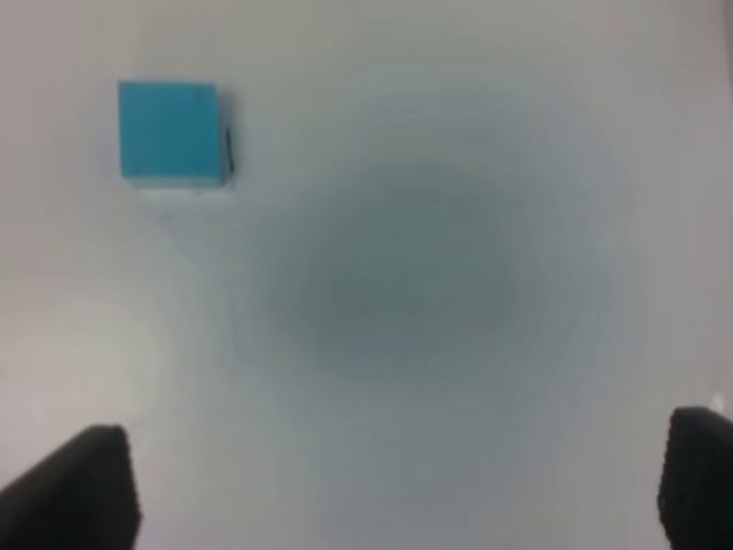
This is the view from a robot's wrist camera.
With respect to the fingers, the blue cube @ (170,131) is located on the left.
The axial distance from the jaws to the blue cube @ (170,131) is 198 millimetres.
